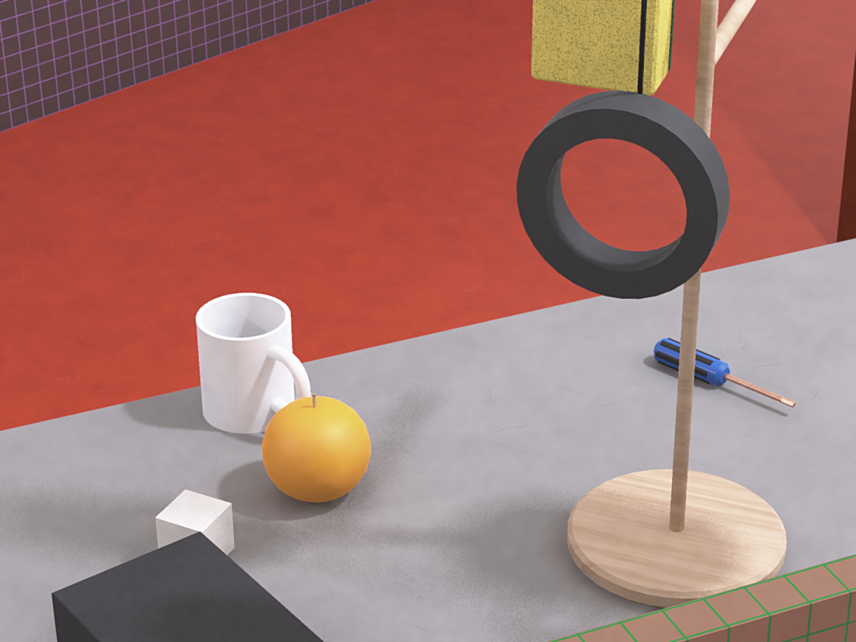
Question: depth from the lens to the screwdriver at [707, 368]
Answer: 1.57 meters

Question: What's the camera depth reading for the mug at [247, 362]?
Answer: 1.50 meters

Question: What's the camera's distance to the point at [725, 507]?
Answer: 1.42 meters

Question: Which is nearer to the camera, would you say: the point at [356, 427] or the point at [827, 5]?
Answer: the point at [356, 427]

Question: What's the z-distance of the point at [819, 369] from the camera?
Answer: 1.60 meters

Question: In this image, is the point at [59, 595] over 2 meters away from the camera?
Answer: no

